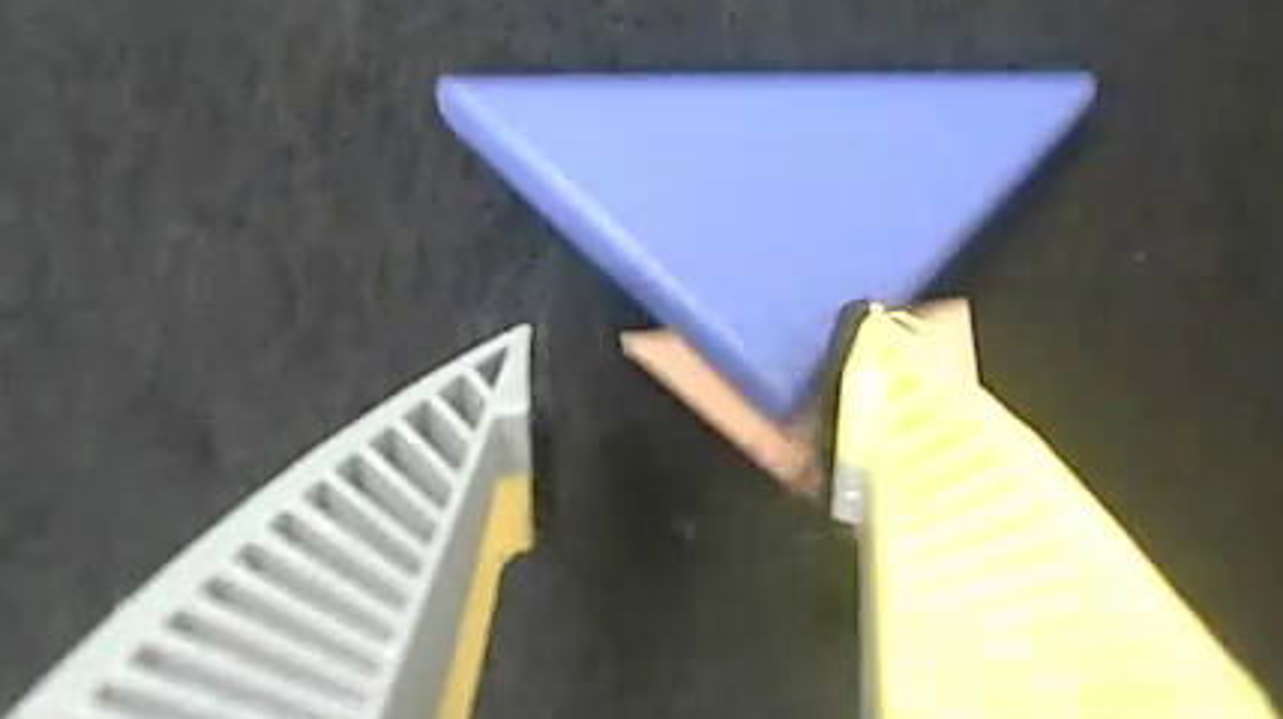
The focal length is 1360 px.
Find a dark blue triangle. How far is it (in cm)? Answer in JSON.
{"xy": [768, 184], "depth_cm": 13.3}
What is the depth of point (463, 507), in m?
0.104
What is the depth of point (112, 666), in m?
0.087
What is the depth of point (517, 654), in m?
0.138
